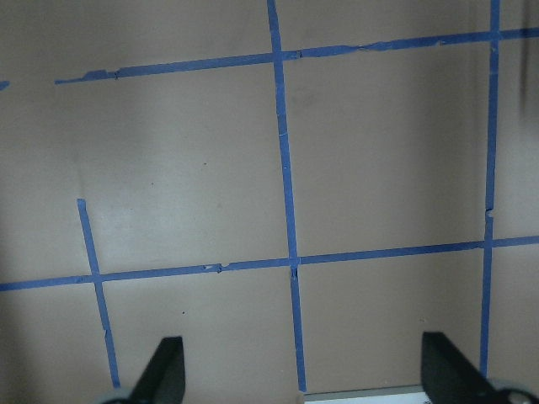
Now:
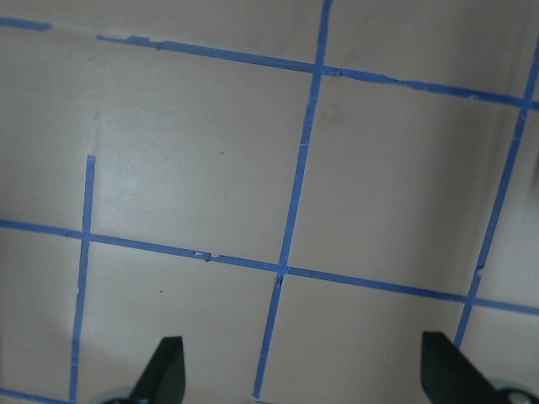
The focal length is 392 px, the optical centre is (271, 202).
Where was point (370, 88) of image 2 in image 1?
[334, 61]
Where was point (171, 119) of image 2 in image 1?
[147, 144]
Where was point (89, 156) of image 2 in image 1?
[79, 200]
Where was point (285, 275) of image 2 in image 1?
[299, 266]
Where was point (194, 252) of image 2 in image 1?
[205, 267]
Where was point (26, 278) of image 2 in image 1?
[51, 332]
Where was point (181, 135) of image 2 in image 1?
[161, 156]
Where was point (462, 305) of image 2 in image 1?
[482, 250]
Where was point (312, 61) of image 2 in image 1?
[270, 50]
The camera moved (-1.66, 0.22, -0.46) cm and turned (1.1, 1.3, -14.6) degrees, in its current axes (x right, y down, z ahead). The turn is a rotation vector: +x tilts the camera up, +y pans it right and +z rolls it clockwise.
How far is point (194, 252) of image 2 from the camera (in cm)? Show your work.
Match in image 1: (205, 267)
Lens distortion: small
Without the rotation = (205, 267) rotated by (-1.1, -1.3, 14.6) degrees = (180, 255)
Disparity in x = 180 − 194 = -14 px
Pixels from centre = 180 − 271 = -91 px
Depth = (focal length × move right − pixels from centre × move ahead) / disparity = (392 × (-1.66) − (-91) × (-0.46)) / (-14) = (-650.72 − 41.86) / (-14) = -692.58 / (-14) = 49.5 cm
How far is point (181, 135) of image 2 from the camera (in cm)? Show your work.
Match in image 1: (161, 156)
Lens distortion: small
Without the rotation = (161, 156) rotated by (-1.1, -1.3, 14.6) degrees = (166, 136)
Disparity in x = 166 − 181 = -15 px
Pixels from centre = 166 − 271 = -105 px
Depth = (focal length × move right − pixels from centre × move ahead) / disparity = (392 × (-1.66) − (-105) × (-0.46)) / (-15) = (-650.72 − 48.3) / (-15) = -699.02 / (-15) = 46.6 cm
